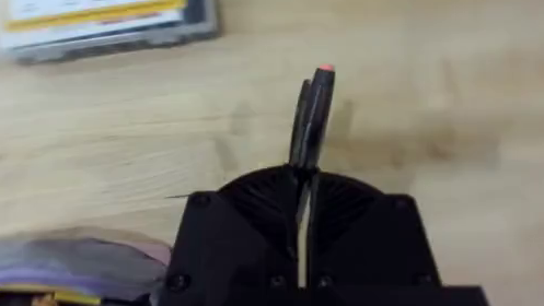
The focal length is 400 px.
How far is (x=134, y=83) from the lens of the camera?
0.37 metres

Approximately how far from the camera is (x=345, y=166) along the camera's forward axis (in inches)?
13.44

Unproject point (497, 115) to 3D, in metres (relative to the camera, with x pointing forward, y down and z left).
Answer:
(0.330, -0.032, -0.193)

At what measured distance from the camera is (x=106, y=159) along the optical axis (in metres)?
0.37

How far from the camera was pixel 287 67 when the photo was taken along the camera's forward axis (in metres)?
0.36

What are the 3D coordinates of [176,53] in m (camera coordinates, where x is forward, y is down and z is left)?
(0.370, -0.092, 0.086)

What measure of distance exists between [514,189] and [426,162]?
0.08 metres

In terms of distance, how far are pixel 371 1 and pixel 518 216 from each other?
0.22 metres

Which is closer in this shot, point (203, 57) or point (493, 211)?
point (493, 211)

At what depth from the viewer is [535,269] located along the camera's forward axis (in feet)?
1.04

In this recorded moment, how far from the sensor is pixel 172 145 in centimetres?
36.1

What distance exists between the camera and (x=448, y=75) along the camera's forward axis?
33.8 centimetres

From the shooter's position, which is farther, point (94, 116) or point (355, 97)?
point (94, 116)

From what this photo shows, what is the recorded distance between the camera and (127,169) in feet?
1.19

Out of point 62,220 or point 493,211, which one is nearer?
point 493,211

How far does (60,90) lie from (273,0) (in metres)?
0.21

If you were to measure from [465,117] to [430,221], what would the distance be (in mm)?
94
